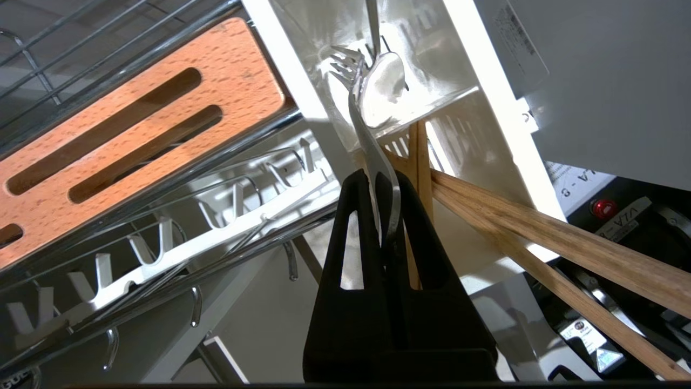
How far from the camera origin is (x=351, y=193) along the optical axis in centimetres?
11.7

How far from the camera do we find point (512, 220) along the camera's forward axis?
0.435 feet

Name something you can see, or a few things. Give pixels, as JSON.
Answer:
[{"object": "white utensil cup", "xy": [486, 80]}, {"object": "silver fork", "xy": [360, 135]}]
